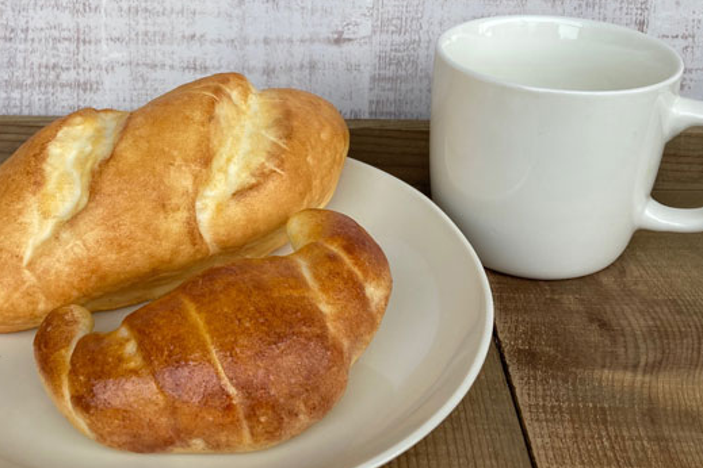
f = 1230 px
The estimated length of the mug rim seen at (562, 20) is 85 mm.
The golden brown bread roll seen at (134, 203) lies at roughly 404 mm from the camera.
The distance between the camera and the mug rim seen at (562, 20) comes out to 463 mm.
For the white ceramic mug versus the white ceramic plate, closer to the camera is the white ceramic plate.
